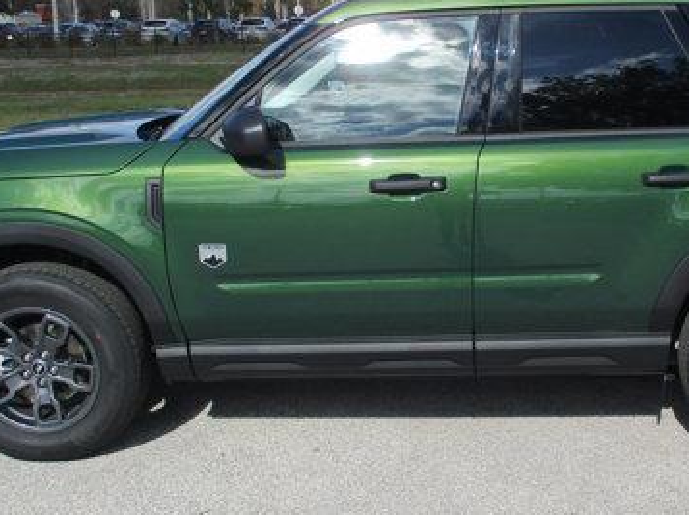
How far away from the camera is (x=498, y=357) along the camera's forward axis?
3.98 metres

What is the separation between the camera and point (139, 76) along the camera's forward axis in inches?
1140

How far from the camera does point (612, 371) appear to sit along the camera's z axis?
157 inches

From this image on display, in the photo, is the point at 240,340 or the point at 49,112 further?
the point at 49,112

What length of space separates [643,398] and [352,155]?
1827 mm

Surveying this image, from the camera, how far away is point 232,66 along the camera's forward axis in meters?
33.1

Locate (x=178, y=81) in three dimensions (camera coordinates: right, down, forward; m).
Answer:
(-4.02, -4.29, 25.87)

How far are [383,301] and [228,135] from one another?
0.84 meters

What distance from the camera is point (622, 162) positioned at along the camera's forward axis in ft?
12.4

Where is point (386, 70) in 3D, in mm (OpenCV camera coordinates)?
(163, -718, 3991)

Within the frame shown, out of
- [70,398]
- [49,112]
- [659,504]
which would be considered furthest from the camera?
[49,112]

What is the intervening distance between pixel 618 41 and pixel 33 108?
17.5m

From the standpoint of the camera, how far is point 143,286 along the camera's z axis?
404cm

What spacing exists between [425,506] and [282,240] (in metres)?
1.10

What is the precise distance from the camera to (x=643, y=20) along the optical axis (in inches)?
153

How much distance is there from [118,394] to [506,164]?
1737 mm

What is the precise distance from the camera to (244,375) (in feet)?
13.6

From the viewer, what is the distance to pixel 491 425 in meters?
4.41

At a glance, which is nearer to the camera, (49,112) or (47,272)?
(47,272)

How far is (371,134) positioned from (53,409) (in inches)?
66.2

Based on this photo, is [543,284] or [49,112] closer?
[543,284]

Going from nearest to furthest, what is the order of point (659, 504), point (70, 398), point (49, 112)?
point (659, 504) → point (70, 398) → point (49, 112)

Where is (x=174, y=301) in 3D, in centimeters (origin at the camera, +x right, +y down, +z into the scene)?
(-64, 17, 404)
